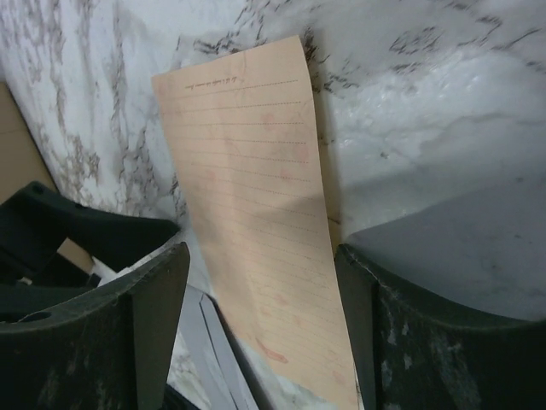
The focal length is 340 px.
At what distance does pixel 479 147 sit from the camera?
9.6 centimetres

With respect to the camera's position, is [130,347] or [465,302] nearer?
[130,347]

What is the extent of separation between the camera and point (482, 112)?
9.2 cm

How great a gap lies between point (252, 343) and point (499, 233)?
212mm

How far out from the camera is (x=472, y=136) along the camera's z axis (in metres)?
0.096

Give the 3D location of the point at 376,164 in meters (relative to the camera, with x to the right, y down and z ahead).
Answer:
(0.037, -0.016, 0.122)

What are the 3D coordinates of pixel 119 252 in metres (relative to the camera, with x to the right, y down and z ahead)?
(-0.133, 0.038, 0.281)

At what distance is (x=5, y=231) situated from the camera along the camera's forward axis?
23.3 cm

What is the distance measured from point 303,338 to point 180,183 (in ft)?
0.452

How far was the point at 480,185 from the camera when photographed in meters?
0.099

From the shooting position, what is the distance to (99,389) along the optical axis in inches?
2.93

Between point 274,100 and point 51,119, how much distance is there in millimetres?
465

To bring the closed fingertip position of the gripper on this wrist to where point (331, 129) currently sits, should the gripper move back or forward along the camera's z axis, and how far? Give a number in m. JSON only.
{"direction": "back", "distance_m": 0.018}

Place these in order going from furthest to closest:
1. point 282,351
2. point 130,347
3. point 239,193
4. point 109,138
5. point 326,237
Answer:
1. point 109,138
2. point 282,351
3. point 239,193
4. point 326,237
5. point 130,347

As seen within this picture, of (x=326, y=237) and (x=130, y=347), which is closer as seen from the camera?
(x=130, y=347)

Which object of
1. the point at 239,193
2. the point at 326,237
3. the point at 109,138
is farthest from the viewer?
the point at 109,138

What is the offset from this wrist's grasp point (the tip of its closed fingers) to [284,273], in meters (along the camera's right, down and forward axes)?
(0.011, 0.018, 0.042)

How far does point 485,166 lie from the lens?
0.096 m

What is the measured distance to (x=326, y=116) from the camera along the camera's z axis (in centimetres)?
13.0

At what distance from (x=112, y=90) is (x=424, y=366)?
0.294 meters

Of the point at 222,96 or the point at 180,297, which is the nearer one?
the point at 180,297

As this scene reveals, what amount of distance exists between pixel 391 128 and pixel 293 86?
44 mm

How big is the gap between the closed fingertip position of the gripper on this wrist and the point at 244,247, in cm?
6.5

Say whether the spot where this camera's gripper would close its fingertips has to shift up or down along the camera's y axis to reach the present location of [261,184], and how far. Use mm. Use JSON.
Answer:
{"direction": "up", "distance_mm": 32}

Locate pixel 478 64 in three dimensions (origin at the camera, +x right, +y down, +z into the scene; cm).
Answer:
(5.4, -3.8, 8.8)

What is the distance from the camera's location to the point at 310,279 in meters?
0.176

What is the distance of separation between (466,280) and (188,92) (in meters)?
0.165
